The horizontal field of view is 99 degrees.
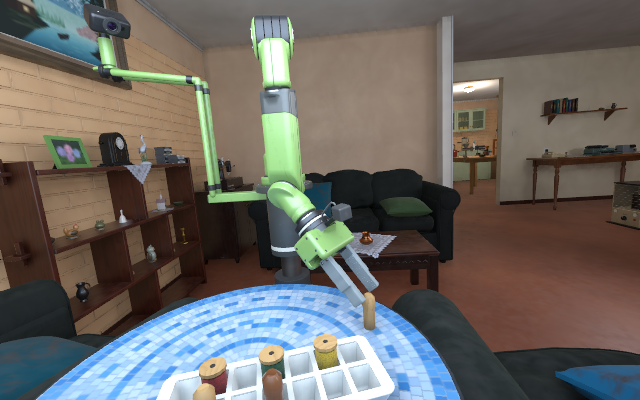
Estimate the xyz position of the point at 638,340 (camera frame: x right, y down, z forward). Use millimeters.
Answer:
(1584, 699, 1359)

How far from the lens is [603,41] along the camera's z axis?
3.829 meters

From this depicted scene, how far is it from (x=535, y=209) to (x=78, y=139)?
5.294 meters

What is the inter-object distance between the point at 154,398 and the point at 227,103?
328.1cm

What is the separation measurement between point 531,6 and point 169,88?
11.709 ft

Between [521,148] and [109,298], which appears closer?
[109,298]

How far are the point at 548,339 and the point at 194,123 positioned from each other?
3.266 metres

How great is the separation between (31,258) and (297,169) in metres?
1.336

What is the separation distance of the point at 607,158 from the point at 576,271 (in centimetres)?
295.6

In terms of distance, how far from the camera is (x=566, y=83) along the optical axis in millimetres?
4254

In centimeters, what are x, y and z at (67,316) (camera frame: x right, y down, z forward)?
(-93.1, 43.0, 100.8)

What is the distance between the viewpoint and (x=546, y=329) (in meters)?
1.486

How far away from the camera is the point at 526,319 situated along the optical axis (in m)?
1.582

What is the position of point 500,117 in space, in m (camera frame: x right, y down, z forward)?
(2.930, -1.339, 4.435)

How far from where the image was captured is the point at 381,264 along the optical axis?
64.99 inches

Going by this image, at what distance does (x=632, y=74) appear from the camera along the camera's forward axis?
4.180 m

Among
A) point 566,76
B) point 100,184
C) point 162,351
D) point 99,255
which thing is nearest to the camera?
point 162,351

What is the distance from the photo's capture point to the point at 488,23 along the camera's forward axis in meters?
3.005

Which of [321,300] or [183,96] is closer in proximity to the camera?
[321,300]

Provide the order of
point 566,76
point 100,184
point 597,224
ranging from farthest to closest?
point 566,76
point 597,224
point 100,184

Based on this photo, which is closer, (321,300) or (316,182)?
(321,300)

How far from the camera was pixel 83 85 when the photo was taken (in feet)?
5.293

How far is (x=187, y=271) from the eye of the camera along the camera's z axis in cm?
236.0
